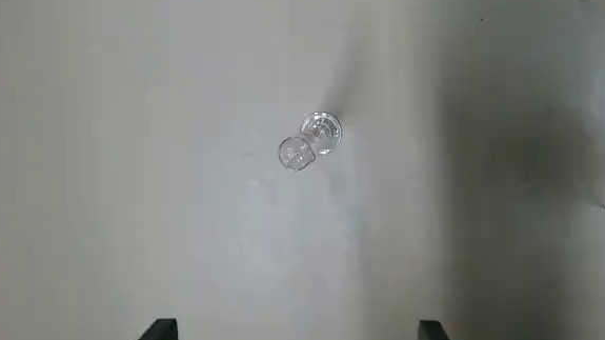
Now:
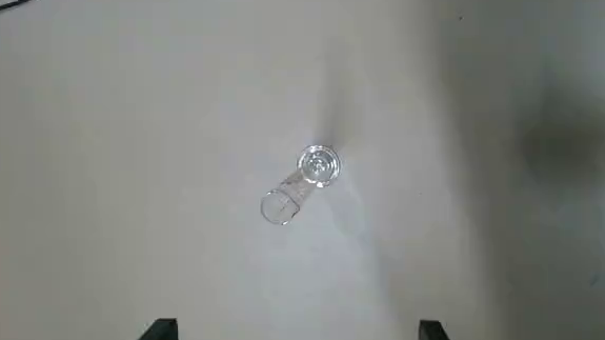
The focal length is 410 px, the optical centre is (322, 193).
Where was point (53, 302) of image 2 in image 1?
[21, 220]
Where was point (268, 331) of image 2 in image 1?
[239, 284]
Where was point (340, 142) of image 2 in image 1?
[346, 114]
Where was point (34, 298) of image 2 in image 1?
[1, 212]
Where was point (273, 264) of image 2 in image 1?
[256, 220]
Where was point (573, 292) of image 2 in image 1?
[529, 293]
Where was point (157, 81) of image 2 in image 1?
[176, 16]
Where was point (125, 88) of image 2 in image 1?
[142, 17]
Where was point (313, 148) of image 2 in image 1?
[317, 115]
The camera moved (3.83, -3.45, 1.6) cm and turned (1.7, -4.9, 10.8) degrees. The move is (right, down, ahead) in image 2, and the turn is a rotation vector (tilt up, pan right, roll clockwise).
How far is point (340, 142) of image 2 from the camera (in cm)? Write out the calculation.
Match in image 1: (346, 114)
Lens distortion: small
With the camera's turn undone = (346, 114) rotated by (-1.7, 4.9, -10.8) degrees = (367, 120)
Parallax in x = 367 - 340 = 27 px
Pixels from centre = 367 - 322 = 45 px
Depth = (focal length * move right - pixels from centre * move ahead) / parallax = (410 * 3.83 - 45 * 1.6) / 27 = (1570.3 - 72) / 27 = 1498.3 / 27 = 55.5 cm
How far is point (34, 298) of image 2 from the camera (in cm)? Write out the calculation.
Match in image 1: (1, 212)
Lens distortion: small
With the camera's turn undone = (1, 212) rotated by (-1.7, 4.9, -10.8) degrees = (63, 276)
Parallax in x = 63 - 34 = 29 px
Pixels from centre = 63 - 322 = -259 px
Depth = (focal length * move right - pixels from centre * move ahead) / parallax = (410 * 3.83 - (-259) * 1.6) / 29 = (1570.3 - (-414.4)) / 29 = 1984.7 / 29 = 68.4 cm
